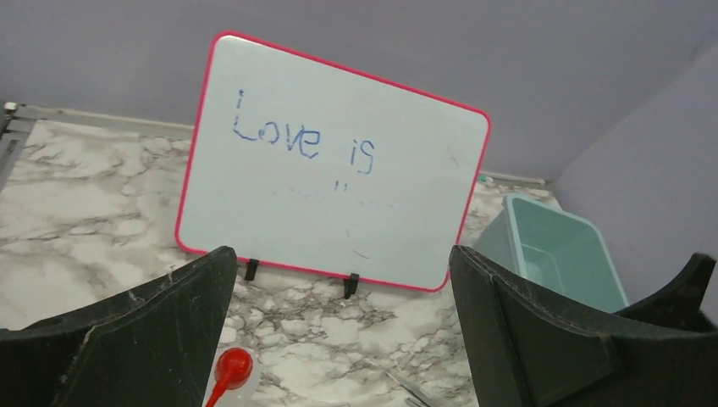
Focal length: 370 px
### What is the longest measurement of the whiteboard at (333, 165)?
41.5 cm

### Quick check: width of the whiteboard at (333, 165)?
29.4 cm

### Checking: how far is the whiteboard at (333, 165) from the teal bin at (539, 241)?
46.3 cm

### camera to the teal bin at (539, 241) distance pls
73.0 cm

